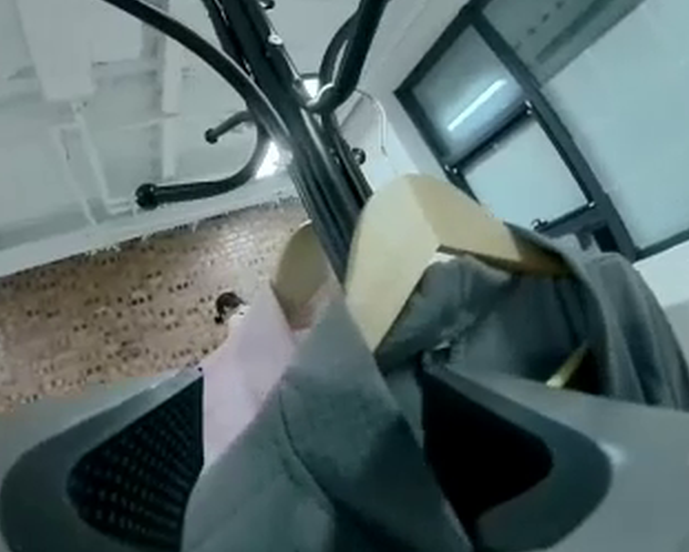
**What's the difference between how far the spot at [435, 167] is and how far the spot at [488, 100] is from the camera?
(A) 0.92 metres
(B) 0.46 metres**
(B) 0.46 metres

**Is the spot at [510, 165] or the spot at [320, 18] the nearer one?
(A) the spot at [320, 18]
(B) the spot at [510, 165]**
(A) the spot at [320, 18]

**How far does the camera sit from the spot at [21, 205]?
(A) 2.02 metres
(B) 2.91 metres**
(A) 2.02 metres

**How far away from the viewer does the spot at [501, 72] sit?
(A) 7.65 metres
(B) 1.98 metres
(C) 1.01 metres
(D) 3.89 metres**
(B) 1.98 metres

